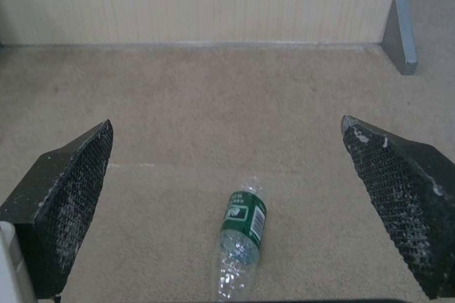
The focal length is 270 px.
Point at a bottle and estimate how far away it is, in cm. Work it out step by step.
Location: (241, 231)
Opposite edges: (219, 236), (260, 244)
Span in the image = √((260 - 219)² + (244 - 236)²) = 42 px
Physical span ≈ 5.5 cm
Distance = focal length · physical span / span in the image = 270 · 5.5 / 42 = 35.4 cm
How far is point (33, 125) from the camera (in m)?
0.565
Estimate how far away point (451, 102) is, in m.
0.533
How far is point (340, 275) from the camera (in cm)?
33.4
